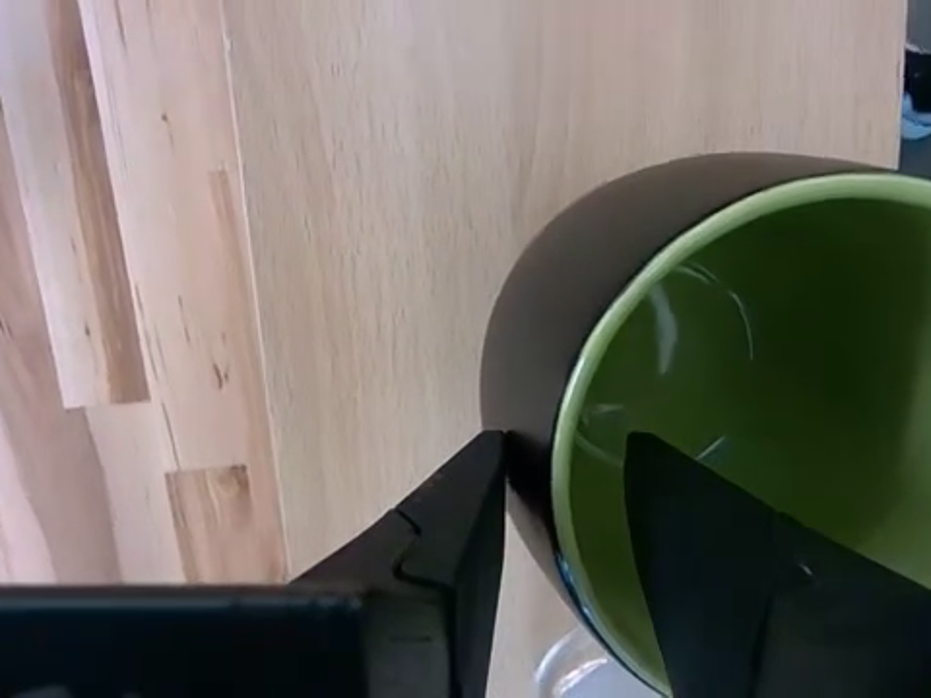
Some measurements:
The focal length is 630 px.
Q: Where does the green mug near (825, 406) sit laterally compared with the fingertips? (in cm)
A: Right by 6.0 centimetres
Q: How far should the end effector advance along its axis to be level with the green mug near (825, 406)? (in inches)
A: 1.3 inches
